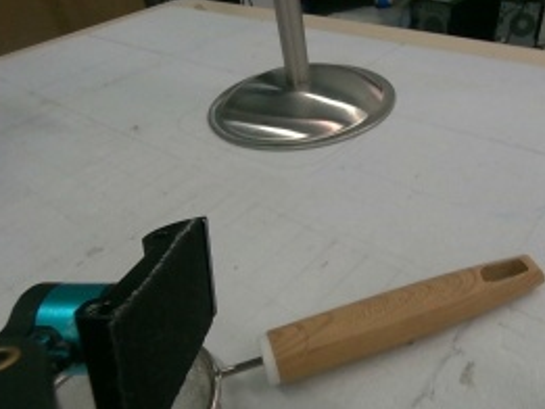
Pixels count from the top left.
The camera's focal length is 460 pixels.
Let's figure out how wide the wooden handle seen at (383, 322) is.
2.0 centimeters
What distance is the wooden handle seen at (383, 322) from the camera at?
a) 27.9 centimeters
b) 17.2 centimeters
b
